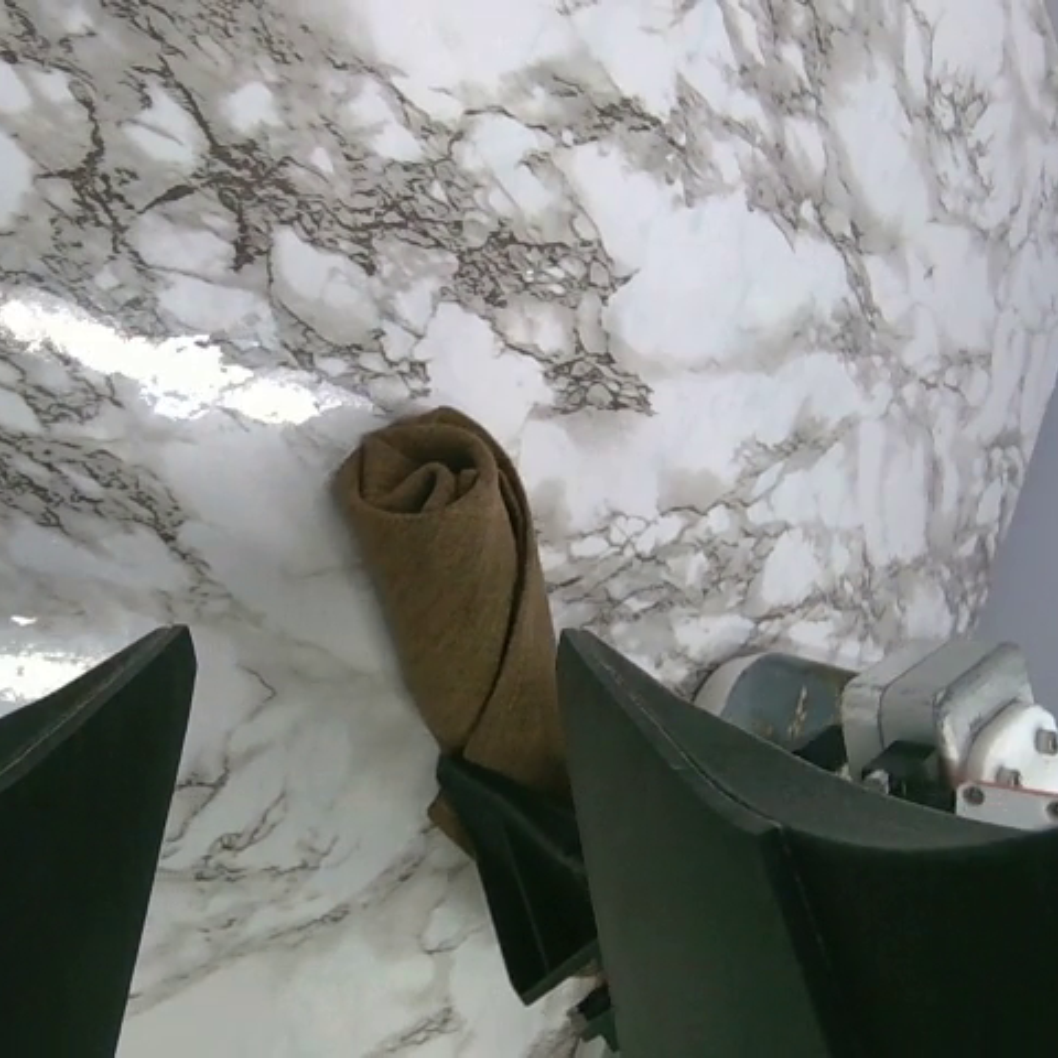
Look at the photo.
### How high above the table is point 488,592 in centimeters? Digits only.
3.7

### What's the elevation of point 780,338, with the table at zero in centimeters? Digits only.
0.0

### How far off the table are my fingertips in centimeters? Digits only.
9.5

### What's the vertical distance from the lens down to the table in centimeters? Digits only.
20.4

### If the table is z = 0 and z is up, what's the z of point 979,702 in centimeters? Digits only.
15.8

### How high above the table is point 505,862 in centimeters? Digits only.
4.0

